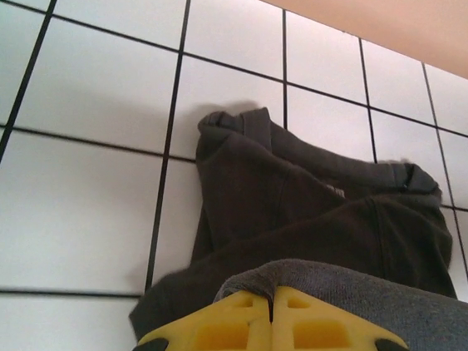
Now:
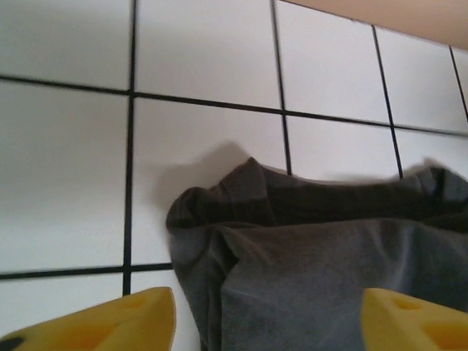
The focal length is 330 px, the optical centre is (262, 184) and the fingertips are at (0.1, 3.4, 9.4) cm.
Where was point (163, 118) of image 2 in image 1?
[201, 70]
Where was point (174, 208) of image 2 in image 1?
[205, 118]
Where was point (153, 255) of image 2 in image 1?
[183, 152]
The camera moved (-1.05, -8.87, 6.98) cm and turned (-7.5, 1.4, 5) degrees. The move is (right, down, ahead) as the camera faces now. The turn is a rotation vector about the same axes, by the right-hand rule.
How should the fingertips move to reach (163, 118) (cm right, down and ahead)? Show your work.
Same point in image 1: (201, 70)
Lens distortion: small
Corrected for the turn = (201, 70) rotated by (7.5, -1.4, -5) degrees = (177, 25)
Parallax in y = 25 - 118 = -93 px
Pixels from centre = 25 - 184 = -159 px
Depth = (focal length * move down - pixels from centre * move ahead) / parallax = (330 * (-8.87) - (-159) * 6.98) / (-93) = (-2927.1 - (-1109.82)) / (-93) = -1817.28 / (-93) = 19.5 cm
Right of the camera = (x - centre x) * depth / focal length = (163 - 262) * 19.5 / 330 = -5.8 cm
Down from the camera = (y - centre y) * depth / focal length = (118 - 184) * 19.5 / 330 = -3.9 cm
From the fingertips = (right, down, depth) - fingertips = (-5.8, -3.9, 19.5) - (0.1, 3.4, 9.4) = (-5.9, -7.3, 10.1) cm
If I closed now, would that point be between the fingertips? no
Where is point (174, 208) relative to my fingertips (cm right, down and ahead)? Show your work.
Same point in image 1: (205, 118)
Lens distortion: small
Corrected for the turn = (205, 118) rotated by (7.5, -1.4, -5) degrees = (187, 77)
Parallax in y = 77 - 208 = -131 px
Pixels from centre = 77 - 184 = -107 px
Depth = (focal length * move down - pixels from centre * move ahead) / parallax = (330 * (-8.87) - (-107) * 6.98) / (-131) = (-2927.1 - (-746.86)) / (-131) = -2180.24 / (-131) = 16.6 cm
Right of the camera = (x - centre x) * depth / focal length = (174 - 262) * 16.6 / 330 = -4.4 cm
Down from the camera = (y - centre y) * depth / focal length = (208 - 184) * 16.6 / 330 = 1.2 cm
From the fingertips = (right, down, depth) - fingertips = (-4.4, 1.2, 16.6) - (0.1, 3.4, 9.4) = (-4.5, -2.2, 7.2) cm
If I closed now, would that point be between the fingertips? no
